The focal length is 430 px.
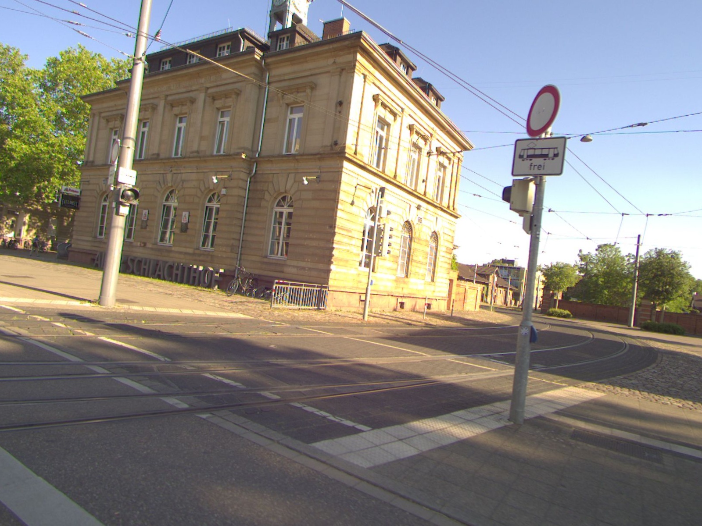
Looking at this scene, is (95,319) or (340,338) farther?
(340,338)

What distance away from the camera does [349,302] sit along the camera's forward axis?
18.0 metres

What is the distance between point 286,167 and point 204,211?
5210 mm

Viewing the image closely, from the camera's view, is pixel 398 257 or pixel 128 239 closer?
pixel 398 257

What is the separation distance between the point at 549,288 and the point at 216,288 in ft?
162

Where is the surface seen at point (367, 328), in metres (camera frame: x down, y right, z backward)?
(1.91, 0.49, -13.02)

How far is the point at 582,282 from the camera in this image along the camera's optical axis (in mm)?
59445

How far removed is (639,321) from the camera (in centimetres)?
4630

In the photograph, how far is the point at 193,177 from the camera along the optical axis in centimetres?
2155

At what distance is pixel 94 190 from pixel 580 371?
94.3ft

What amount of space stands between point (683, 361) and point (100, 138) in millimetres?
32917

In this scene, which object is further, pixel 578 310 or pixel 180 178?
pixel 578 310

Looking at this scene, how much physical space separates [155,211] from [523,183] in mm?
21730

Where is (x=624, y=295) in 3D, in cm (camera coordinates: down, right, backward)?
(455, 4018, -6114)

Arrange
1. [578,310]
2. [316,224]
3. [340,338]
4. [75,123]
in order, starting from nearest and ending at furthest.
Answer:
1. [340,338]
2. [316,224]
3. [75,123]
4. [578,310]

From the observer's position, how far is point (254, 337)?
909 cm

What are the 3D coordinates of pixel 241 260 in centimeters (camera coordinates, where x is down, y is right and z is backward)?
(-9, -493, -1984)

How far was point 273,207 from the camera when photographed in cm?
1939

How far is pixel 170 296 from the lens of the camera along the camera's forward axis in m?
15.2

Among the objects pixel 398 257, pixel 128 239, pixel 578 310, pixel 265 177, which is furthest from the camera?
pixel 578 310

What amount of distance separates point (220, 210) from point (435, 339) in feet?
40.2

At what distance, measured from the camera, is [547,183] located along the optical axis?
17.0 ft

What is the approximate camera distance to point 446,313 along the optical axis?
1003 inches
